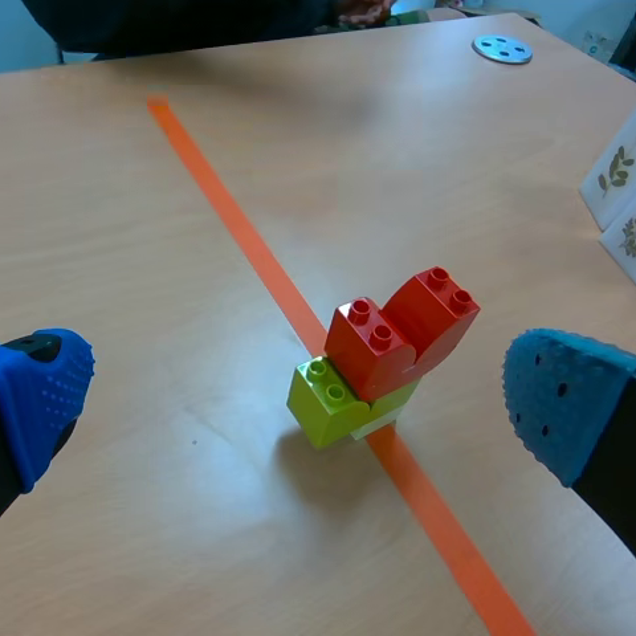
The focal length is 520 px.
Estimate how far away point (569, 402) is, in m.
0.090
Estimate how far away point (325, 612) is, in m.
0.237
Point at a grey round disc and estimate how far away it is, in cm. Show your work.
Pixel: (505, 49)
Endpoints: (472, 45), (532, 53)
Apparent size = √((532 − 472)² + (53 − 45)²) = 61 px
True size ≈ 7.0 cm
Distance from the camera = focal length × true size ÷ apparent size = 520 × 7.0 ÷ 61 = 59.7 cm
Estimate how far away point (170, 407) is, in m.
0.291
